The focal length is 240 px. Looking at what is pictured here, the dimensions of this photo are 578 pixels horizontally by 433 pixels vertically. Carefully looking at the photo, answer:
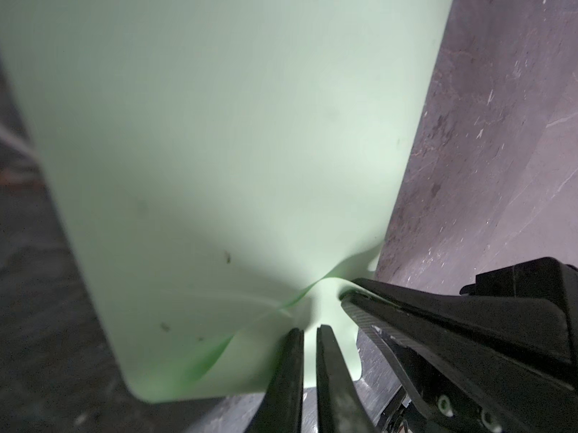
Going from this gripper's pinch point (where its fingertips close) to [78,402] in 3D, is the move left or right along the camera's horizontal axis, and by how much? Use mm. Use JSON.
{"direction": "left", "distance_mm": 48}

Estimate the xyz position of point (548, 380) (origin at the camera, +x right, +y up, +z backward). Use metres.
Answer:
(0.085, -0.050, -0.074)

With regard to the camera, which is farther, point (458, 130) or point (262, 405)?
point (458, 130)

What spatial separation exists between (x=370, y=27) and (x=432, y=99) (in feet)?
0.181

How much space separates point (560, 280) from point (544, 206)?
62.9cm

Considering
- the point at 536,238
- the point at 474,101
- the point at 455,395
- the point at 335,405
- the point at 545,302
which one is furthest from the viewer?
the point at 536,238

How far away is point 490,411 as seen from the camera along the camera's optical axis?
0.079 metres

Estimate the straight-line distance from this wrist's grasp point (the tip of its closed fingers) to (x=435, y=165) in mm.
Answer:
108

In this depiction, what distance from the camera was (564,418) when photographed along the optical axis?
0.069 meters

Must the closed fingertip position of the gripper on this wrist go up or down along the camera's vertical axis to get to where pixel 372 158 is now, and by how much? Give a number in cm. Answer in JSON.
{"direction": "up", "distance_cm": 6.5}

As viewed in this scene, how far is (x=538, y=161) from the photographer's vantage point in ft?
1.652

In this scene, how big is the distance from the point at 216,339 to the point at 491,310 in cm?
9.8

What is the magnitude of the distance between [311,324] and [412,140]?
8.3cm

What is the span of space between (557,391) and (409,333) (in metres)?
0.045

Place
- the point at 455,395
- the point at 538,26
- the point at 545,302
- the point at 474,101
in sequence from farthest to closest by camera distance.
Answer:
1. the point at 538,26
2. the point at 474,101
3. the point at 455,395
4. the point at 545,302

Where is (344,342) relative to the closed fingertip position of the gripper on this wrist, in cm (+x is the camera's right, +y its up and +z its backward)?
(2.2, -1.6, -3.3)

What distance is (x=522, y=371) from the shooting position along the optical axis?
0.250 ft

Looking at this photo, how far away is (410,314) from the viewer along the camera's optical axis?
0.092 m

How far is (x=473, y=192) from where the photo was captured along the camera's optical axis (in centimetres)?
21.6

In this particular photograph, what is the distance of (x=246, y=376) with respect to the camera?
86mm

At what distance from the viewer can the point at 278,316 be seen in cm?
8.4

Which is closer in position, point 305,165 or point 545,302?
point 305,165

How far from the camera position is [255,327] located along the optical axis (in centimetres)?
7.8

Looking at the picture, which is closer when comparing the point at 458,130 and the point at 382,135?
the point at 382,135

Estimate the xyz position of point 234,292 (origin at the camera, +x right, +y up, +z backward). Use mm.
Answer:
(-14, -19, -67)

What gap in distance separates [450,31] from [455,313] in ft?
0.328

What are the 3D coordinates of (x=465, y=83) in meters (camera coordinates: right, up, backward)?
(0.089, 0.062, -0.111)
